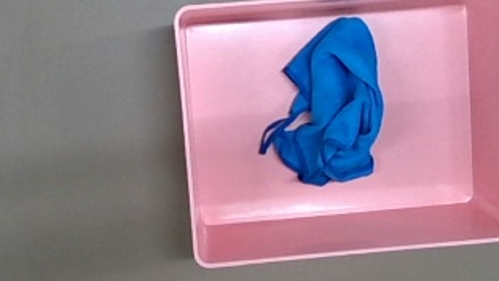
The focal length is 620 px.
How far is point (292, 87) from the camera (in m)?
0.652
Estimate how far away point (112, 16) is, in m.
0.641
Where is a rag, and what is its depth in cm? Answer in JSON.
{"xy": [330, 99], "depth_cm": 61.9}
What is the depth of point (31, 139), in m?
0.655
